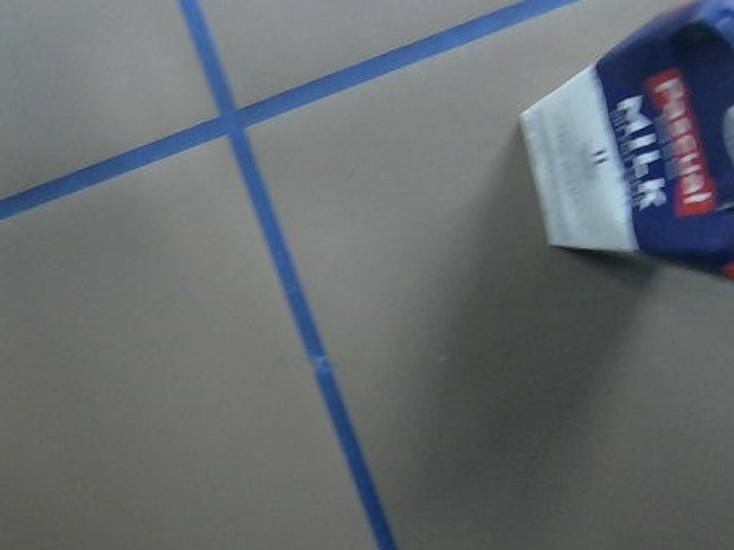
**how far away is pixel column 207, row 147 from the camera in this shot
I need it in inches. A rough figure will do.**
15 inches

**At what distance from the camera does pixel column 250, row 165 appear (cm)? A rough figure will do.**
38 centimetres

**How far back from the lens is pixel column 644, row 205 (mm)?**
267 millimetres

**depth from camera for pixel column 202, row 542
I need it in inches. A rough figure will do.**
16 inches

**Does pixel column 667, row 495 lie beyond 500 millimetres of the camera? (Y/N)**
N

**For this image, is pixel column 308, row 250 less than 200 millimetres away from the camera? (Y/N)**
N

